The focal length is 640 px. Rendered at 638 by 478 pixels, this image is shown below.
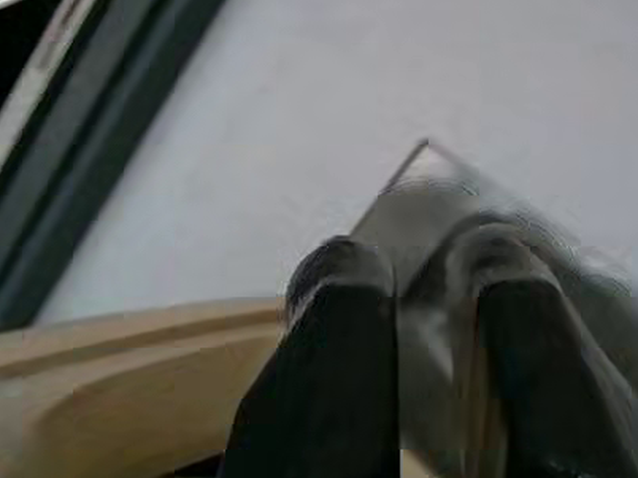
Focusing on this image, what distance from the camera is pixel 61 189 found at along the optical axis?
73.5 cm

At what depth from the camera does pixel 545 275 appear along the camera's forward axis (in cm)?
8.0

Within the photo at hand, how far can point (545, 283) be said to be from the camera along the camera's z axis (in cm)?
7.7

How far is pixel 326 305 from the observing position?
7.5 cm

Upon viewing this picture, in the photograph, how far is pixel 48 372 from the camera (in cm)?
27.6

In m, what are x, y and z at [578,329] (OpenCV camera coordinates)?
(0.029, 0.010, 0.071)

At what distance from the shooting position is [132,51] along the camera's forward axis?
70.5 centimetres

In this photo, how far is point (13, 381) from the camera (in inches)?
10.58

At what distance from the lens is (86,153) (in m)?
0.724

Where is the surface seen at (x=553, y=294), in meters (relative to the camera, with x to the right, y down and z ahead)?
(0.028, 0.007, 0.076)

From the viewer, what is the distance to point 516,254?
84mm
